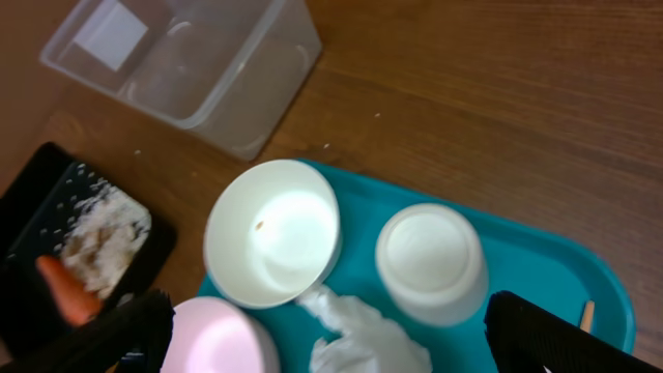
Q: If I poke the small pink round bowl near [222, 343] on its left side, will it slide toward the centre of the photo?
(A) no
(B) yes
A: B
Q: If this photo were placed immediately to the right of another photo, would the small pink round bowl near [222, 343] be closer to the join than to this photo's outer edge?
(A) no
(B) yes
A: B
